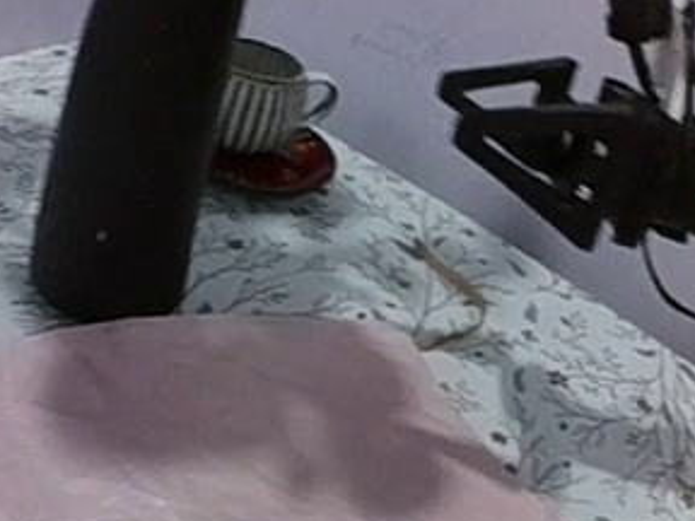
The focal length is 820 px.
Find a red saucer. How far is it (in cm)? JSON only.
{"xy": [305, 167], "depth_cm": 66.0}
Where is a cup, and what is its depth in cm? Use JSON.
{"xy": [266, 107], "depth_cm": 61.1}
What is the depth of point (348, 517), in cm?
41.4
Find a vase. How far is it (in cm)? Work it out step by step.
Pixel: (131, 155)
Edge pixels: (58, 122), (210, 153)
Size in the image = √((210 - 58)² + (153 - 122)²) = 155 px
Actual size ≈ 8.3 cm
Depth = focal length × actual size / size in the image = 820 × 8.3 / 155 = 43.9 cm
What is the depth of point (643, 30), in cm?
34.2
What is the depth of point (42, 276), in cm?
45.5
